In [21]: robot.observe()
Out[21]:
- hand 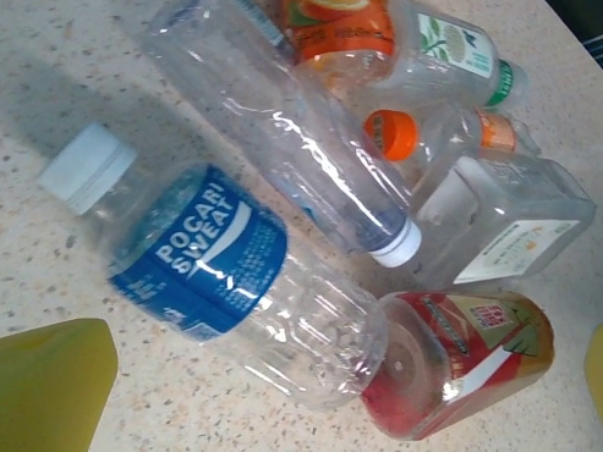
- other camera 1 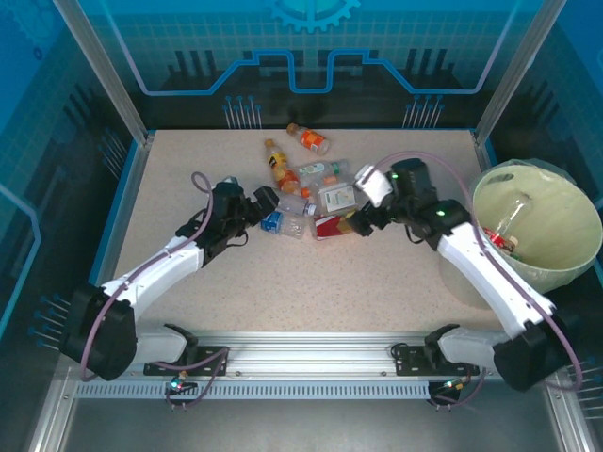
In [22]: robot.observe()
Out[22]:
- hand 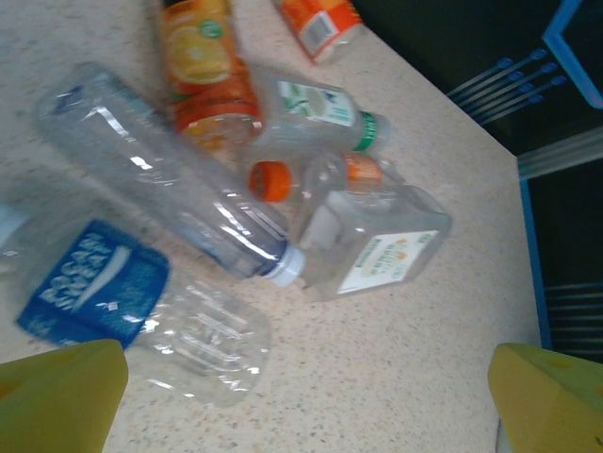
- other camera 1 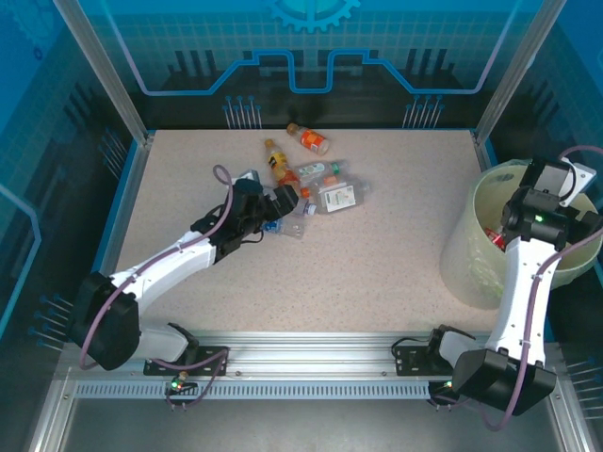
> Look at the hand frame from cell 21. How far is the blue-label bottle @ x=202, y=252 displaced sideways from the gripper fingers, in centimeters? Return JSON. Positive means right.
{"right_cm": -5}
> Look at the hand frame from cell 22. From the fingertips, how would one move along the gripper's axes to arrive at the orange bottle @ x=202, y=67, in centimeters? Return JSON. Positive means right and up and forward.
{"right_cm": -7, "up_cm": 6, "forward_cm": 19}
